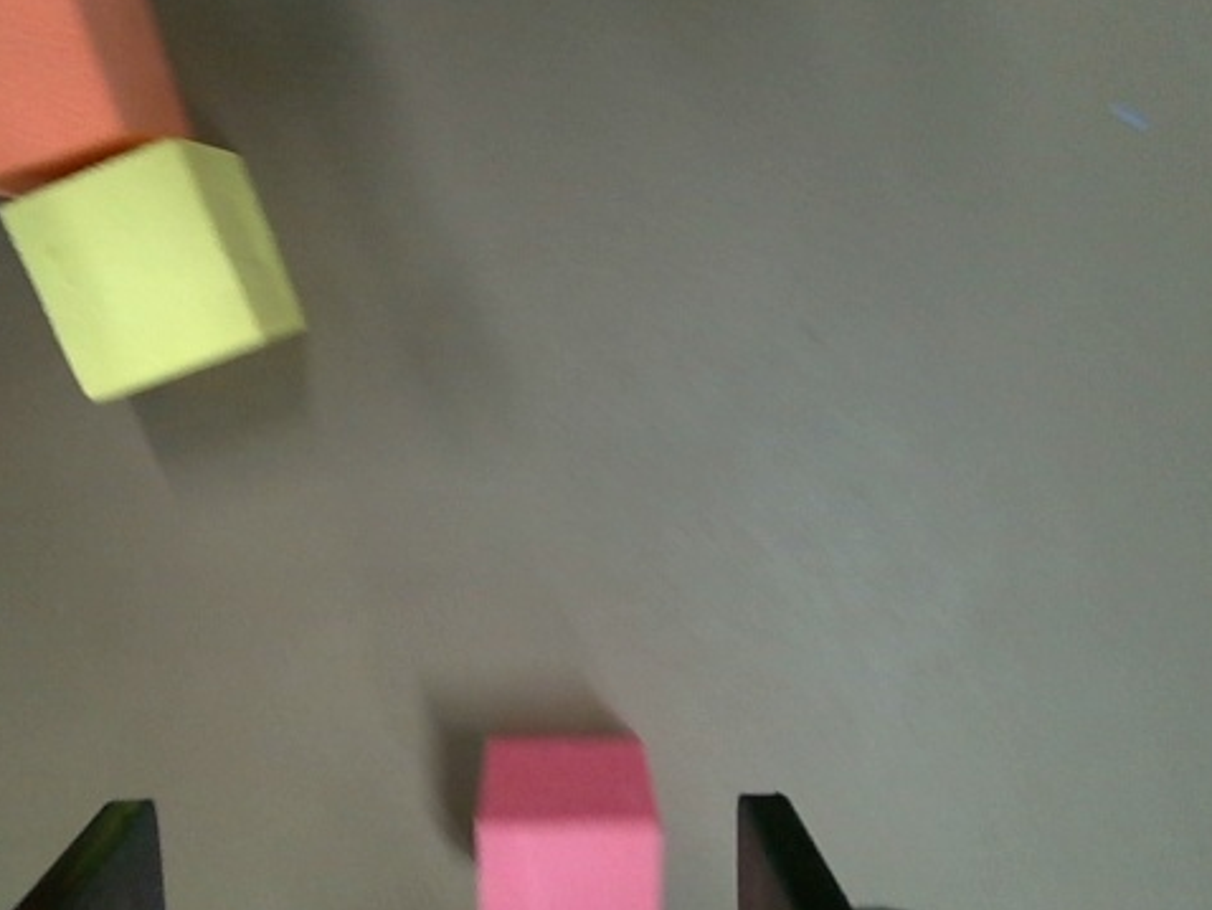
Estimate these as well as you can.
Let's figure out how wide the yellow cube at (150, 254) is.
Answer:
3.0 in
